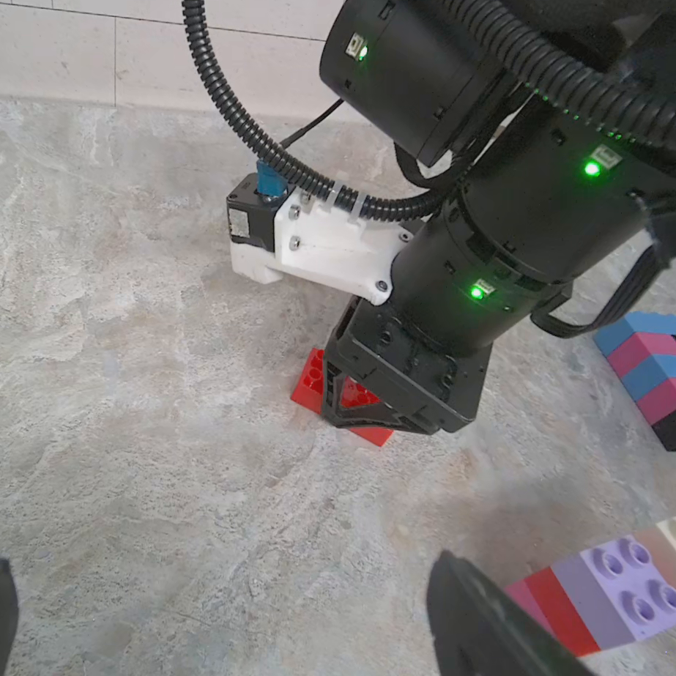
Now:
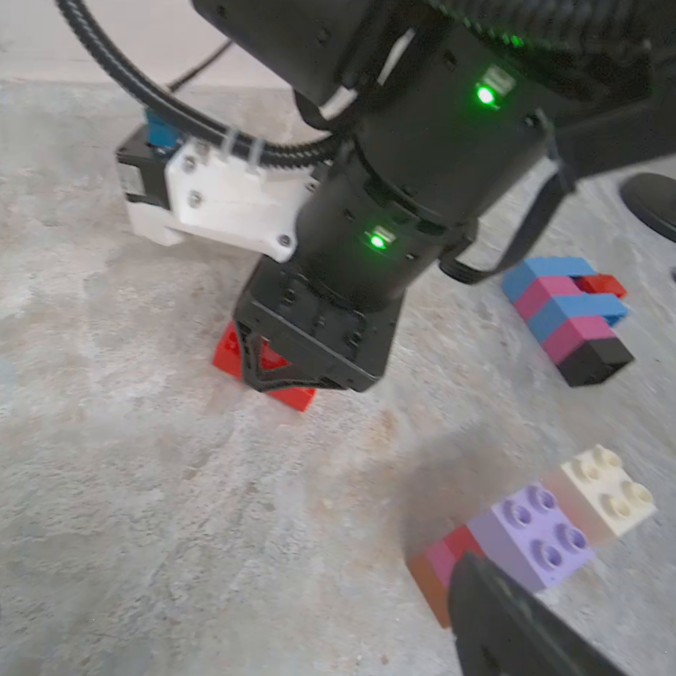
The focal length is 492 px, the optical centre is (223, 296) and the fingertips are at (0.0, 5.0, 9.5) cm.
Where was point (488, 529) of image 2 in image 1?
[574, 574]
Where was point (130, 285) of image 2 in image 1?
[223, 300]
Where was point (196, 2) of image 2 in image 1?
[324, 74]
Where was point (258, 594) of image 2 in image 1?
[332, 605]
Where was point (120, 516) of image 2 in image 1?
[206, 511]
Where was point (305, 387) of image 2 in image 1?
[384, 427]
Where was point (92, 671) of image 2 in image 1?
[177, 647]
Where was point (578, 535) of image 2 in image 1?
[674, 595]
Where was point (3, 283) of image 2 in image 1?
[111, 288]
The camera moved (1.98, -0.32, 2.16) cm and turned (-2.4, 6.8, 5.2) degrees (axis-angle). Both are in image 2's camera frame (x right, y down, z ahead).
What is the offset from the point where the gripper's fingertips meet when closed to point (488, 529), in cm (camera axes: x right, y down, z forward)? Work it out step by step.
In image 1: (574, 574)
Lens distortion: small, but non-square pixels can throw off triangulation
Estimated depth ≈ 20.6 cm
Right of the camera ≈ 11.1 cm
Down from the camera ≈ 9.2 cm
Offset = (right, down, depth) − fingertips = (11.1, 9.2, 20.6) − (0.0, 5.0, 9.5) = (11.1, 4.2, 11.1) cm
Between the fingers? no
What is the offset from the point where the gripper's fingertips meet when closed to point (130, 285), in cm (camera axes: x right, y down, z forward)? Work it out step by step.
In image 1: (223, 300)
Lens distortion: small
Corrected for the turn = (223, 300) rotated by (2.4, -6.8, -5.2) degrees = (164, 282)
Shift in x = 164 − 130 = 34 px
Pixels from centre = 164 − 223 = -59 px
Depth = (focal length × move right − pixels from centre × move ahead) / shift = (492 × 1.98 − (-59) × 2.16) / 34 = (974.16 − (-127.44)) / 34 = 1101.6 / 34 = 32.4 cm
Right of the camera = (x − centre x) × depth / focal length = (130 − 223) × 32.4 / 492 = -6.1 cm
Down from the camera = (y − centre y) × depth / focal length = (285 − 296) × 32.4 / 492 = -0.7 cm
Offset = (right, down, depth) − fingertips = (-6.1, -0.7, 32.4) − (0.0, 5.0, 9.5) = (-6.1, -5.7, 22.9) cm
Between the fingers? no
